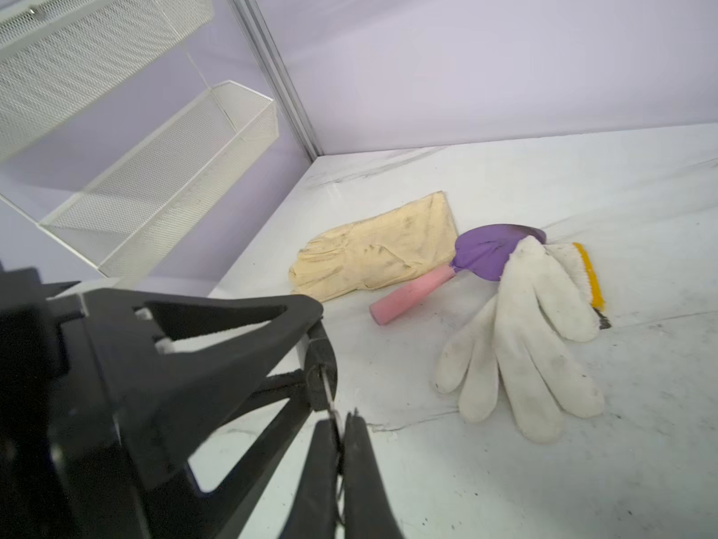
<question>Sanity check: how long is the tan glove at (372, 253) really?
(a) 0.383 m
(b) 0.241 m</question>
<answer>b</answer>
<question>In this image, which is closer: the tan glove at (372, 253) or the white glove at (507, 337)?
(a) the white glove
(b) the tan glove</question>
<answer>a</answer>
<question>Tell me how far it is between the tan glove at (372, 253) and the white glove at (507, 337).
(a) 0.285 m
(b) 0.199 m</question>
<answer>b</answer>
